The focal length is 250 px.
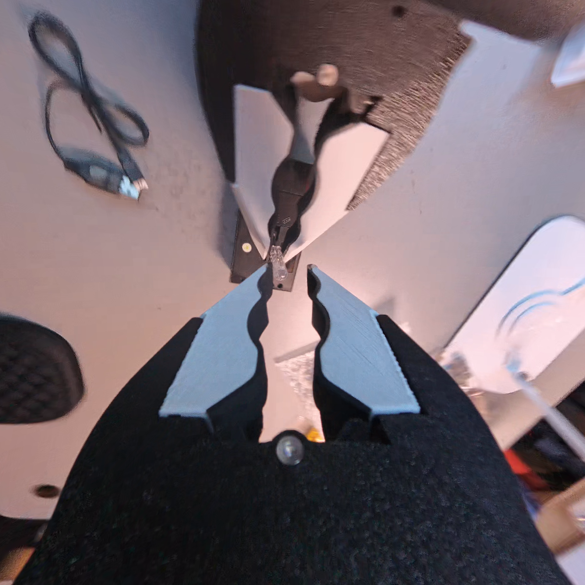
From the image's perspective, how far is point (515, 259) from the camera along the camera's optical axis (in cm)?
26.2

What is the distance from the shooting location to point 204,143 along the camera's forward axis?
18.5 centimetres

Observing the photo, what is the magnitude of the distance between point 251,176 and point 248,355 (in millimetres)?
88

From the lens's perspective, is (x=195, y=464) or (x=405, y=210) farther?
(x=405, y=210)

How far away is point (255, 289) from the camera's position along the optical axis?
0.364ft

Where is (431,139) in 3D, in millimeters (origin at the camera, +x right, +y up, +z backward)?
(115, 126, -203)

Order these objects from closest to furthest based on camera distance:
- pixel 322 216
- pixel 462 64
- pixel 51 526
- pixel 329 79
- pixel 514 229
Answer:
pixel 51 526, pixel 329 79, pixel 322 216, pixel 462 64, pixel 514 229

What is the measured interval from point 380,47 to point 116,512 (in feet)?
0.447

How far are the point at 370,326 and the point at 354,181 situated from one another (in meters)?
0.073

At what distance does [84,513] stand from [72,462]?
417mm

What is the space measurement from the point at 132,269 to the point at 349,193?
7.92 inches

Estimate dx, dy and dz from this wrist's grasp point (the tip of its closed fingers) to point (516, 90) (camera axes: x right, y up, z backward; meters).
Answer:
(0.177, 0.145, -0.041)

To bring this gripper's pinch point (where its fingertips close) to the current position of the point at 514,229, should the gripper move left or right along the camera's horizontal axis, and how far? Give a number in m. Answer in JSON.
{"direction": "right", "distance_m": 0.225}

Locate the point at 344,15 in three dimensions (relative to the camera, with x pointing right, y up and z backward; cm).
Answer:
(1.6, 8.3, -7.4)

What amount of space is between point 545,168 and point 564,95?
54 millimetres

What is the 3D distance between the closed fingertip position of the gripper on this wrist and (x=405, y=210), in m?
0.143

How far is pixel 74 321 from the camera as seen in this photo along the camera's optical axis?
0.237 m

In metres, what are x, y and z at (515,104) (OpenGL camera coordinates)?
(0.181, 0.152, -0.199)

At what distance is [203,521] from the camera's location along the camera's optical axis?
0.138 feet

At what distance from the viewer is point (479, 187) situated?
0.226m

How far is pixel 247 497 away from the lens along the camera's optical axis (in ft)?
0.147

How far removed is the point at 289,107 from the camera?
0.103 meters

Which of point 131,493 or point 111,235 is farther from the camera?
point 111,235

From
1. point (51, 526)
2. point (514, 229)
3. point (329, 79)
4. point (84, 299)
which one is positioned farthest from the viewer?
point (514, 229)

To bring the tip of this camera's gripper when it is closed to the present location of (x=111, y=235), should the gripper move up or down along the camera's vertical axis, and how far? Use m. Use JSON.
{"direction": "up", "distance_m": 0.033}

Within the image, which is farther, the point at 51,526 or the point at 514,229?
the point at 514,229

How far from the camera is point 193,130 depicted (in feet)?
0.594
